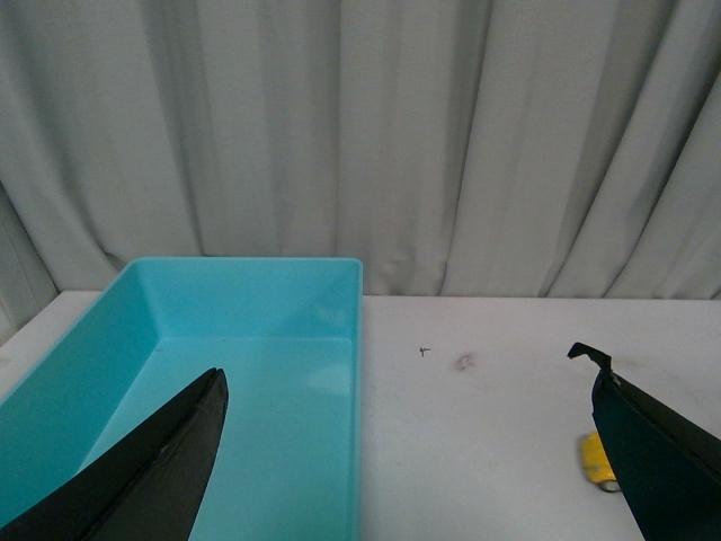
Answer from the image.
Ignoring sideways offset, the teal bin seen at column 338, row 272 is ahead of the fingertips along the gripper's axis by 33.7 centimetres.
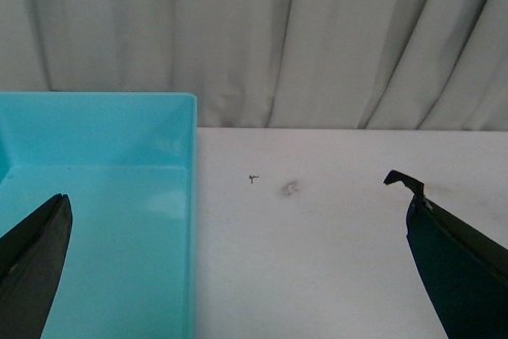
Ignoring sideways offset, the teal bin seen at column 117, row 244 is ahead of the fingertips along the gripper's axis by 21.2 centimetres.
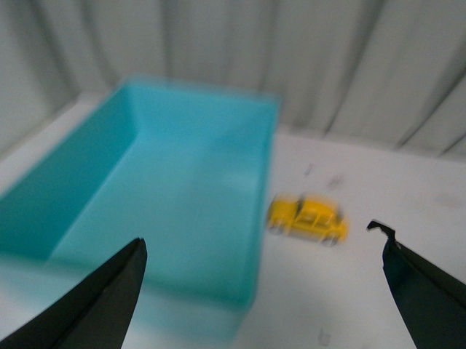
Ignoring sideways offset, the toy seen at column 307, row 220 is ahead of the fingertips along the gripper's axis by 21.0 centimetres.
